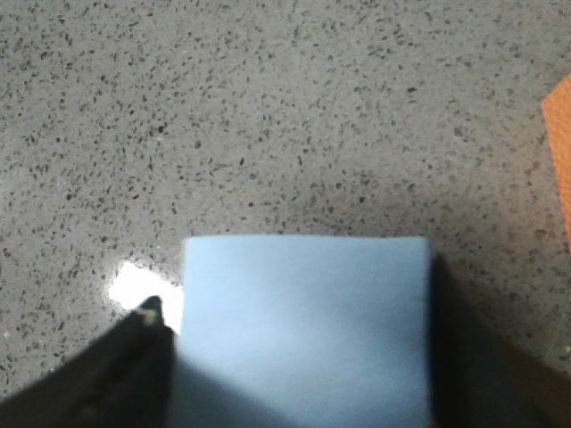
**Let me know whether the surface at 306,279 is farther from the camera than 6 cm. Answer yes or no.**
Yes.

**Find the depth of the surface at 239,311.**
10.4 cm.

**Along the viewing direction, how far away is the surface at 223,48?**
18.9 cm.

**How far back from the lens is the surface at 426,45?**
17.8 cm.

